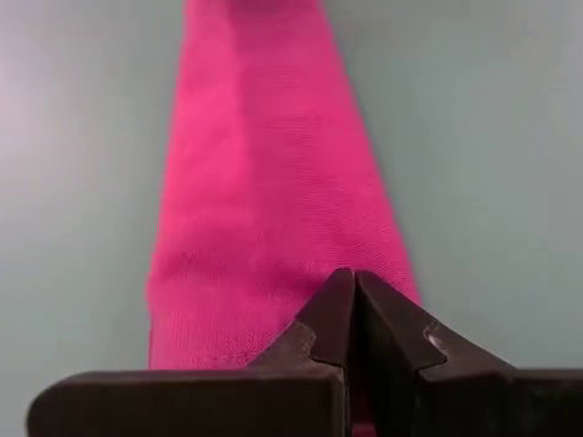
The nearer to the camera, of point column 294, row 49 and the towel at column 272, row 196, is the towel at column 272, row 196.
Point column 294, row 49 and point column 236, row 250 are 0.078 meters apart.
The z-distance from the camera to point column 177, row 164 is 0.137 meters.
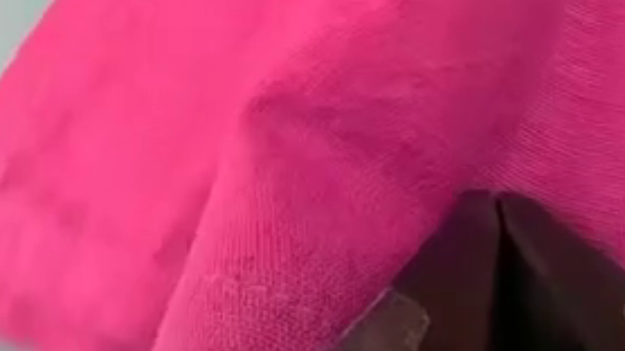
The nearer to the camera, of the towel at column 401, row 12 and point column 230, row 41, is the towel at column 401, row 12.
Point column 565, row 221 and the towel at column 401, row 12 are 0.041 meters apart.
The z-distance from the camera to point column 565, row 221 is 0.110 meters.
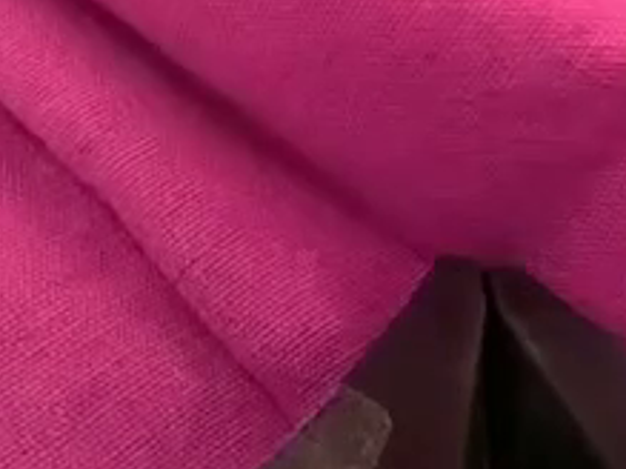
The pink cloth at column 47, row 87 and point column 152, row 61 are 0.015 meters apart.
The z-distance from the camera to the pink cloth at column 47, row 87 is 0.132 meters.
